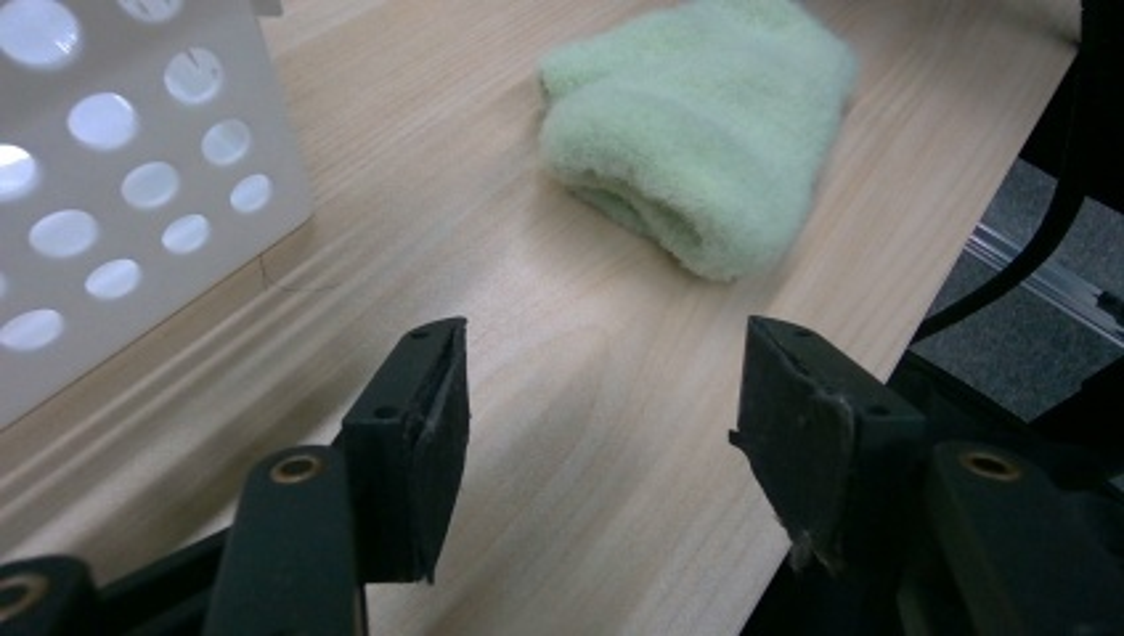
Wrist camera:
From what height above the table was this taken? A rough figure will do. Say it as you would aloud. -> one hundred twenty-five millimetres
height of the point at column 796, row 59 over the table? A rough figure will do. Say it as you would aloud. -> eighteen millimetres
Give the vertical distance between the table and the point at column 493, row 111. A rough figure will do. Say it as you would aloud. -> zero millimetres
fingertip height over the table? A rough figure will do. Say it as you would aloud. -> twenty-three millimetres
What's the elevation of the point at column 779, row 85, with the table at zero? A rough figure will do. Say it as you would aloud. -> twenty millimetres
